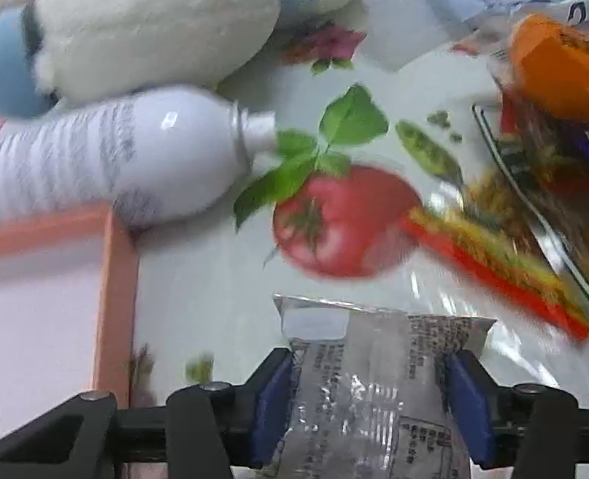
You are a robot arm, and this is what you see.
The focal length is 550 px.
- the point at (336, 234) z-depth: 24.0cm
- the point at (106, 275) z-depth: 20.6cm
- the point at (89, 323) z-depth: 22.6cm
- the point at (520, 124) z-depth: 24.1cm
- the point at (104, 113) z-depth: 22.9cm
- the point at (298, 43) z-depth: 34.1cm
